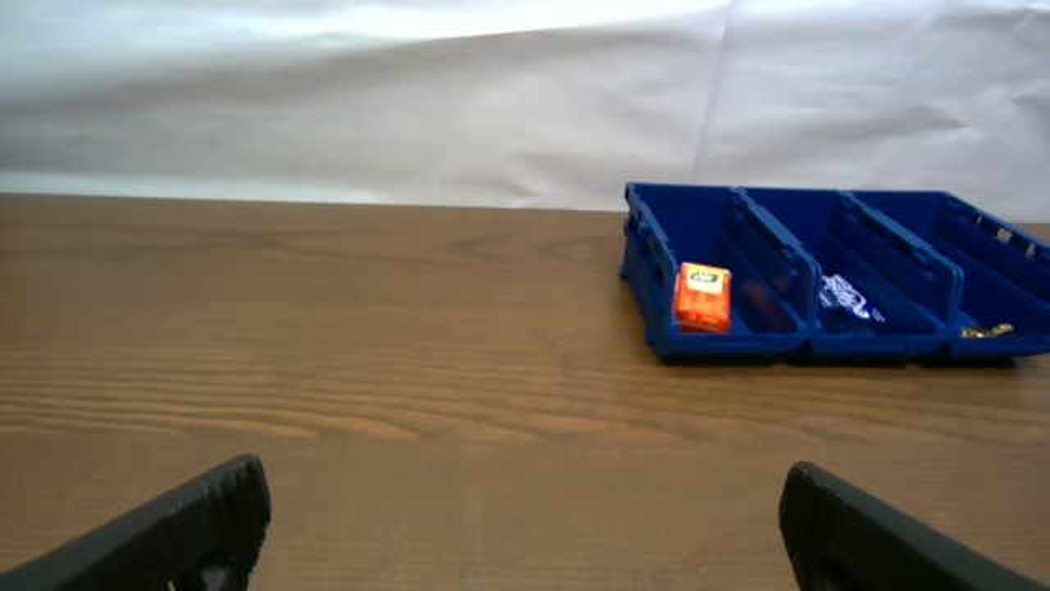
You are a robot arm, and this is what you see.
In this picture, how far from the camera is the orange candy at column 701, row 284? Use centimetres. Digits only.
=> 39.4
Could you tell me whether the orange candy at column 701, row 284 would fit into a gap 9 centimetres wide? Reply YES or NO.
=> YES
